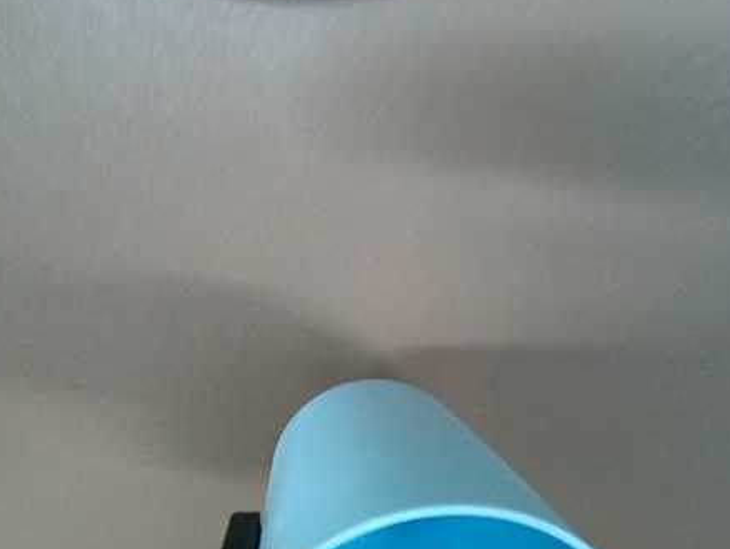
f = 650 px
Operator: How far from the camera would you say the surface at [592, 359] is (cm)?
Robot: Looks like 21cm.
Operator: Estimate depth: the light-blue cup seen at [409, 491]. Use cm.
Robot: 12cm or so.
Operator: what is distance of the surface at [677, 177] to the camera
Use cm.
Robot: About 19cm from the camera.
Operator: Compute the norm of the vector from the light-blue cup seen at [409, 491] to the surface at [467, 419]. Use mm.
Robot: Just about 105mm.
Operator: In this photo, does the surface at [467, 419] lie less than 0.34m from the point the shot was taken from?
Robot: Yes
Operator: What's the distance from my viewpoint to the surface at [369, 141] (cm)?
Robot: About 19cm from the camera.
